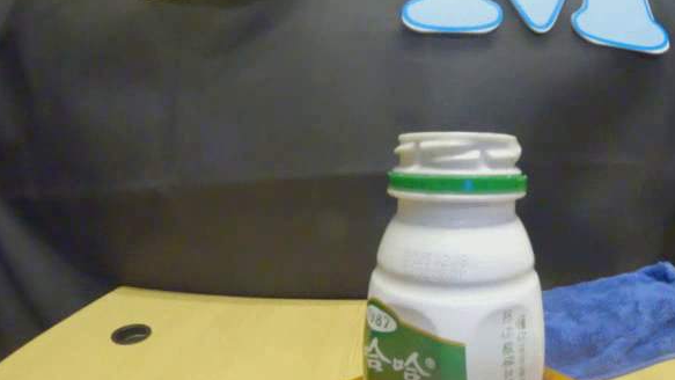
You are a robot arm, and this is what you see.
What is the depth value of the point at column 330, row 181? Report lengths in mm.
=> around 452 millimetres
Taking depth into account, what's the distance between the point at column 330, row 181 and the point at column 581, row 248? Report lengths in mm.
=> around 342 millimetres
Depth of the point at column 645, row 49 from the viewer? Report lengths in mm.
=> around 335 millimetres
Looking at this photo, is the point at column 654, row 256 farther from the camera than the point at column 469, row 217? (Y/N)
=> Y
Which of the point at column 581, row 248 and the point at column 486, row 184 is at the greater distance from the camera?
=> the point at column 581, row 248
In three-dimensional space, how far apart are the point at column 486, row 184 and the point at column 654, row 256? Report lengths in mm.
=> around 507 millimetres
